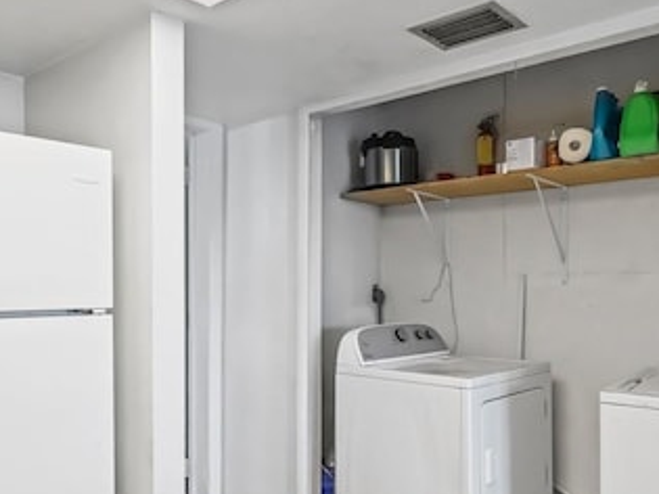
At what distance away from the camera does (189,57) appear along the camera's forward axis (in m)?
2.52

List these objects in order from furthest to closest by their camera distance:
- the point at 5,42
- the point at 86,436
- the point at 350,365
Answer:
the point at 350,365 > the point at 5,42 > the point at 86,436

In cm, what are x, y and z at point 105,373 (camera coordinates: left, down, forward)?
(69, 39, 197)

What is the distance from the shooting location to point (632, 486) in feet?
7.46

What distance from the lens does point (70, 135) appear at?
243 cm

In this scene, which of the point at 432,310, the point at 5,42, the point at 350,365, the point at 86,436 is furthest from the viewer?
the point at 432,310

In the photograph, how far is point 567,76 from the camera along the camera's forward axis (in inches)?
126

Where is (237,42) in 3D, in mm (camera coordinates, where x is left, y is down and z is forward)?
(334, -716, 2395)

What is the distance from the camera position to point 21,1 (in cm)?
199

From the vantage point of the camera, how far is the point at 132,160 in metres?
2.14

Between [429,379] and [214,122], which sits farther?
[214,122]

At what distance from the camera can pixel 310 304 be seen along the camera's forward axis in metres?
3.11

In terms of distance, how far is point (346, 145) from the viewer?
352 centimetres

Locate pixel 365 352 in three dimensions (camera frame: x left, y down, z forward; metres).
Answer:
(-0.15, 0.47, 2.90)

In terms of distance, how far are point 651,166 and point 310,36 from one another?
1.43 m

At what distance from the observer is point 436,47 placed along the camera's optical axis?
2.49m

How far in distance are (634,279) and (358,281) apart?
1.32 meters

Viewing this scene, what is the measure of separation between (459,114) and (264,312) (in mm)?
1427

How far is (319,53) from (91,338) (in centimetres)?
131

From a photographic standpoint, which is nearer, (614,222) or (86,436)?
(86,436)

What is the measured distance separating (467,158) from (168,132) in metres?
1.83

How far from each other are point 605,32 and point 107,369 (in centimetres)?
192
